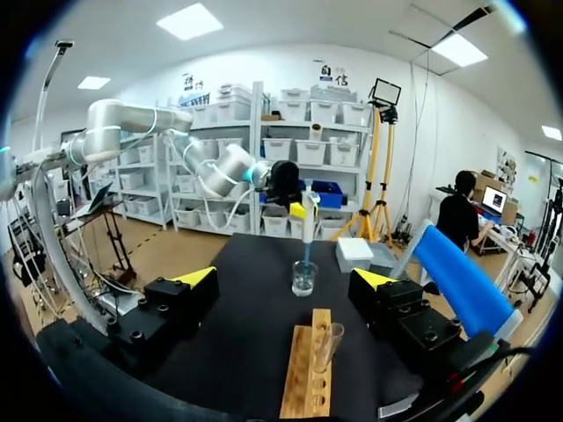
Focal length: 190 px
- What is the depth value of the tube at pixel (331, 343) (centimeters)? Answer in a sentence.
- In this image, the depth of the tube at pixel (331, 343) is roughly 16.0 centimeters.
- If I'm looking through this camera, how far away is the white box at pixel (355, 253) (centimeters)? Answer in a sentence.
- The white box at pixel (355, 253) is at a depth of 55.9 centimeters.
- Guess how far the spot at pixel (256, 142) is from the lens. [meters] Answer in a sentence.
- The z-distance from the camera to the spot at pixel (256, 142) is 1.780 meters.
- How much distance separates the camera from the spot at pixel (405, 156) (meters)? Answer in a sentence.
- Measured from the camera, the spot at pixel (405, 156) is 2.058 meters away.
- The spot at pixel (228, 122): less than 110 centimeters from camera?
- no
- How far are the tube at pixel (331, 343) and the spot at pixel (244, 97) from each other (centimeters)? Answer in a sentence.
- A string stretched from the tube at pixel (331, 343) to the spot at pixel (244, 97) would measure 215.4 centimeters.
